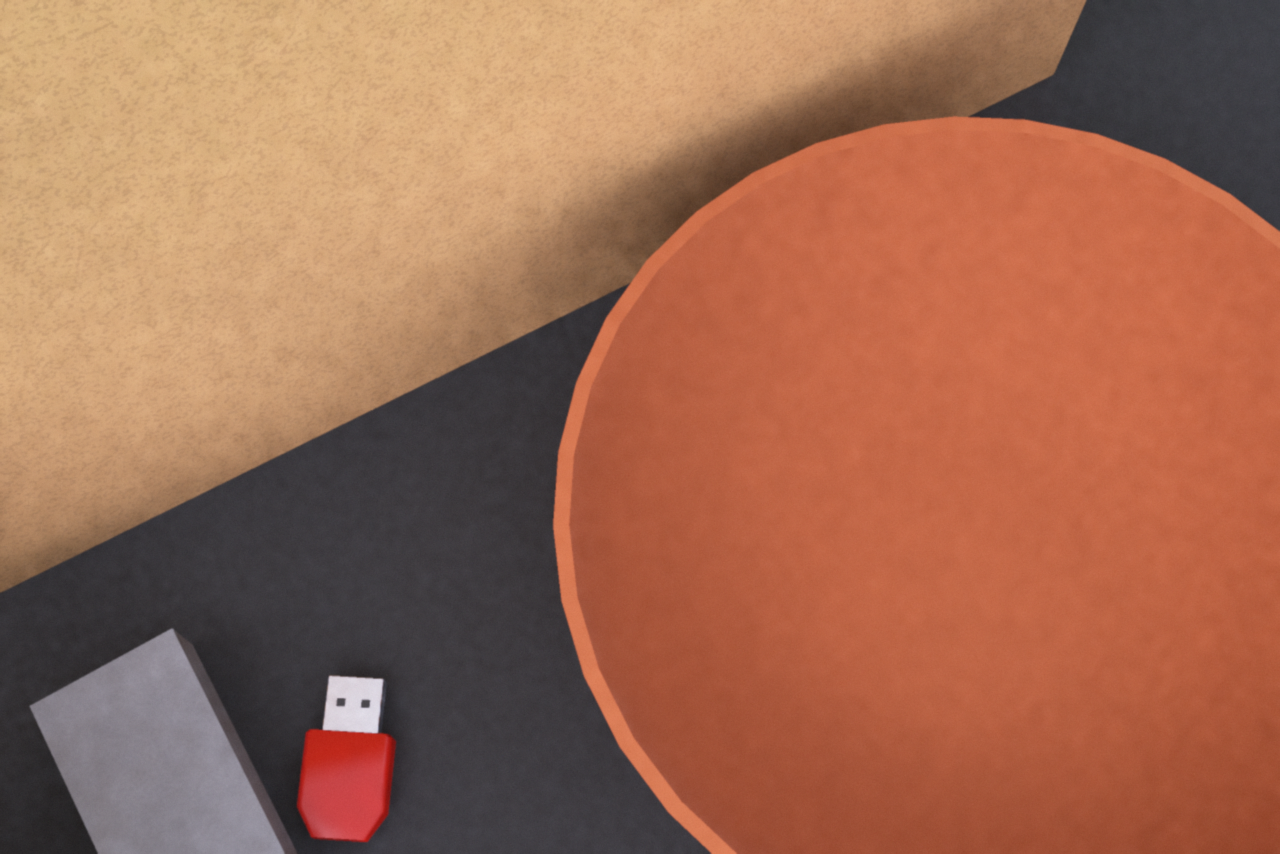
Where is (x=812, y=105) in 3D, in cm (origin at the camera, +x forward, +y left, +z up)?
(36.4, -3.7, 6.9)

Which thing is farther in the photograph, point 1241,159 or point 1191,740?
point 1241,159

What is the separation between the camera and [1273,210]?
1.335ft

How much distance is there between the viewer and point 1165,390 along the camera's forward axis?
37.2 centimetres

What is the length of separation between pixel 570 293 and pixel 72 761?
14.7cm

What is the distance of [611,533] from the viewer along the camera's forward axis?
1.135 feet

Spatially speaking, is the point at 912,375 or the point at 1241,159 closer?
the point at 912,375

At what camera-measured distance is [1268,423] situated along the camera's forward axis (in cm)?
35.8

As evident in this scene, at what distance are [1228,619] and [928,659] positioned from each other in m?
0.06

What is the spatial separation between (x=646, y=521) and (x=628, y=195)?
69mm

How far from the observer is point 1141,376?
0.37 meters

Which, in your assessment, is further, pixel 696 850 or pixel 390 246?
pixel 696 850

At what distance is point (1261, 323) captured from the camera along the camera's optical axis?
1.156ft

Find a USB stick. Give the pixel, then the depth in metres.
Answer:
(347, 763), 0.357 metres

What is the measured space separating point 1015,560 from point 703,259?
0.321 ft

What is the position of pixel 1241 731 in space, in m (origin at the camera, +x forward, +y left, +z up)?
(0.344, -0.122, -0.062)

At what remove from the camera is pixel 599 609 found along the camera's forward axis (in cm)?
33.3

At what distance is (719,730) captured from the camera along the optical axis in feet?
1.14
